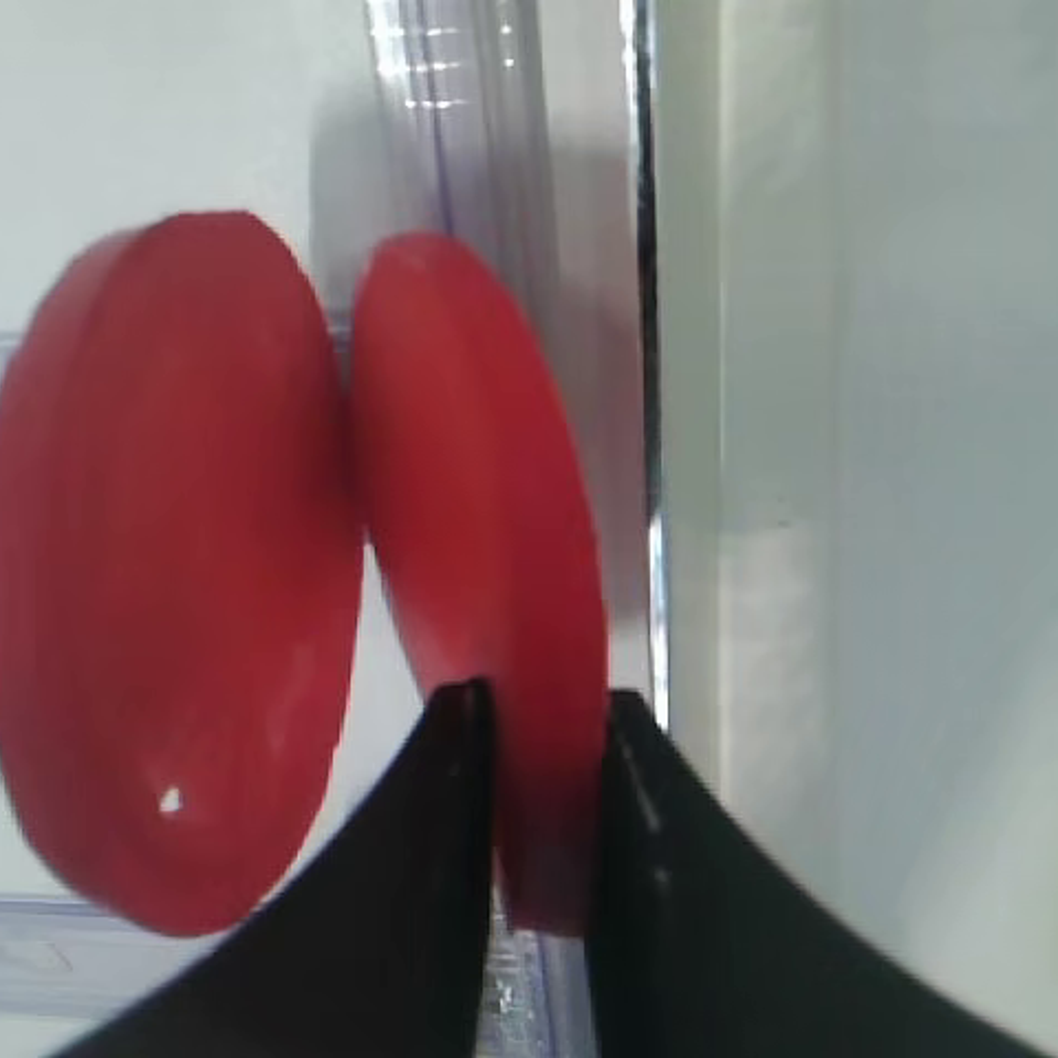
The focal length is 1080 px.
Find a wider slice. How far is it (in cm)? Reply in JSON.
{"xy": [166, 530], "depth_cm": 10.6}
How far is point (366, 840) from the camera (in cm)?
8.4
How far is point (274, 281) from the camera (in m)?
0.14
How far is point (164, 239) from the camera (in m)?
0.11
